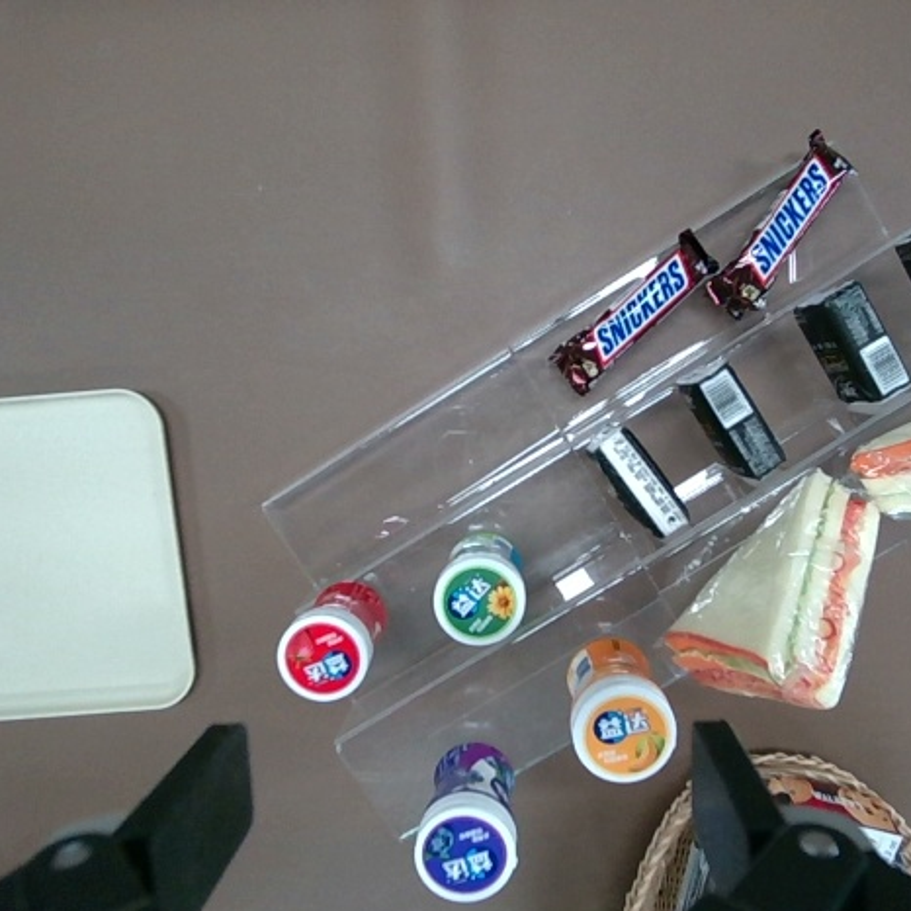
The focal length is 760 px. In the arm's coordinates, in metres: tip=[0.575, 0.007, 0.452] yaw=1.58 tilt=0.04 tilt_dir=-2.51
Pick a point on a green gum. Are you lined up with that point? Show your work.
Green gum: at (481, 597)
Where the gripper would land: (529, 482)
Offset right in the picture ≈ -0.025 m
Offset up in the picture ≈ -0.050 m
Picture right, in the arm's axes = (cos(yaw), sin(yaw)) = (cos(1.58), sin(1.58)) = (-0.009, 1.000)
Picture up, in the arm's axes = (-sin(yaw), cos(yaw)) = (-1.000, -0.009)
Move = offset right × picture right + offset up × picture up = -0.025 × (-0.009, 1.000) + (-0.050) × (-1.000, -0.009) = (0.050, -0.025) m
Target = tip + move = (0.575, 0.007) + (0.050, -0.025) = (0.625, -0.018) m
Distance to move = √(0.050² + (-0.025)²) = 0.056 m
Lined up (within 0.02 m)? 0.056 ≥ 0.02, so no
